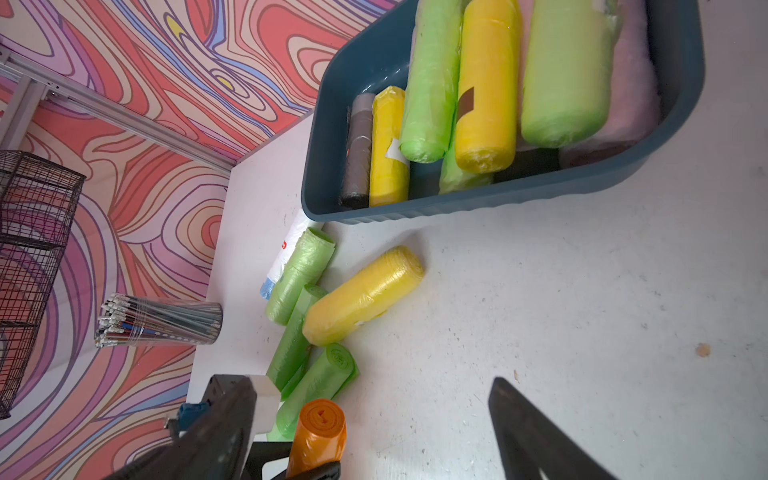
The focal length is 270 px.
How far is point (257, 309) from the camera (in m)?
0.508
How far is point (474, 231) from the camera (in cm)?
27.7
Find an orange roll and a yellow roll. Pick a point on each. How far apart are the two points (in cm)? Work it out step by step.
Orange roll: pixel (321, 429), depth ~ 24.3 cm
Yellow roll: pixel (393, 275), depth ~ 27.9 cm
Gap across the image ~ 14.2 cm
Depth gap = 27.9 - 24.3 = 3.6 cm
Distance = sqrt(gap across the image**2 + depth gap**2) = sqrt(14.2**2 + 3.6**2) = 14.6 cm
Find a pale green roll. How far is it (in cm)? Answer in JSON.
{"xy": [574, 27], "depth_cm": 17.5}
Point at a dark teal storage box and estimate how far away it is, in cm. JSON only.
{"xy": [369, 65], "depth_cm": 39.8}
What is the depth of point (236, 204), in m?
0.678
